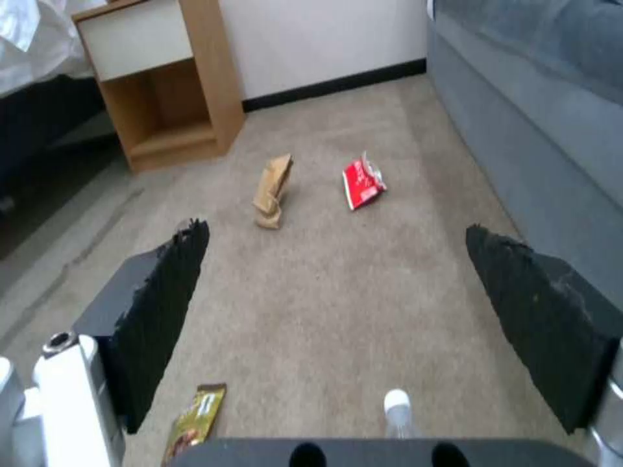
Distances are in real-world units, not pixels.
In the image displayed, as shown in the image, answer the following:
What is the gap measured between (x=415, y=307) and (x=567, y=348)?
483 mm

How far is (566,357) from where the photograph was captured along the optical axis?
0.078 meters

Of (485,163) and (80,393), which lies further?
(485,163)

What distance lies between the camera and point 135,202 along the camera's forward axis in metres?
1.089

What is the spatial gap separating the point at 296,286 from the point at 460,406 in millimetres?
332

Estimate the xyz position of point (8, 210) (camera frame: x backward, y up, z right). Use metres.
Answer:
(-1.291, 0.081, -1.246)

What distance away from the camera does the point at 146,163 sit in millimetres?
1276

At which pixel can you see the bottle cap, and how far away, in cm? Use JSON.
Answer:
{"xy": [396, 403], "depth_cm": 38.9}

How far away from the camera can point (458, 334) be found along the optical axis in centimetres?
48.7

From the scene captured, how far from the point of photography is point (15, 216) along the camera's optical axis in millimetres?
1235

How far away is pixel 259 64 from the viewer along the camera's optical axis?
144.7 centimetres

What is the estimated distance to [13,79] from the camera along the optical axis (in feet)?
2.919

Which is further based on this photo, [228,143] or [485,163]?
[228,143]

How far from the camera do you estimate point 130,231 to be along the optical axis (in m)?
0.953

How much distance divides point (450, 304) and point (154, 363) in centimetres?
52.7

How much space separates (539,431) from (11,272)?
1290 mm

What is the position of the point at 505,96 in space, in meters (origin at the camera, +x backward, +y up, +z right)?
(-0.568, 0.191, 0.351)

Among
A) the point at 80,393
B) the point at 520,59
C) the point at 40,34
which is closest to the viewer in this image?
the point at 80,393
